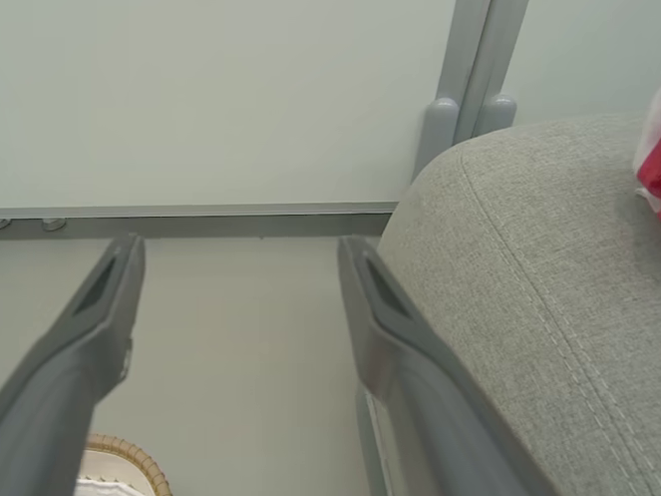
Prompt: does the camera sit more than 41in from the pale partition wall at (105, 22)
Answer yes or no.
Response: no

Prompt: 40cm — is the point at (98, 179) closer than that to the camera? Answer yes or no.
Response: no

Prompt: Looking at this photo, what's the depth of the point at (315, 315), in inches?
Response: about 25.8in

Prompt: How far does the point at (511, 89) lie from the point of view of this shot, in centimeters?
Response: about 63.4cm

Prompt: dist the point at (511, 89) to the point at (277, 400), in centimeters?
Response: about 46.2cm

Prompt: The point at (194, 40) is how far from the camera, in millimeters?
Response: about 530mm

